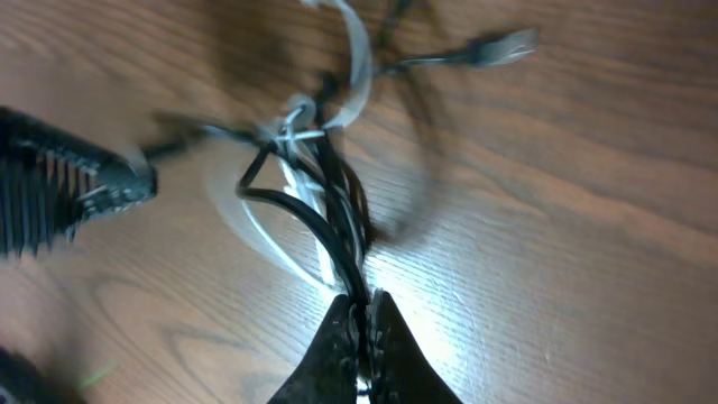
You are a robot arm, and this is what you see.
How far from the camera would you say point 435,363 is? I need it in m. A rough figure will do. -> I'd estimate 0.24 m.
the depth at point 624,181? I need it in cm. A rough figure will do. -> It's about 19 cm away.
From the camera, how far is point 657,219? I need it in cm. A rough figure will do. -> Estimated at 19 cm.
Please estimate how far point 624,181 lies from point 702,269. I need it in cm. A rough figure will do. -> Somewhere around 6 cm.
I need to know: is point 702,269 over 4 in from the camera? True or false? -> true
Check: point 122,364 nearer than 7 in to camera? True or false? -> false
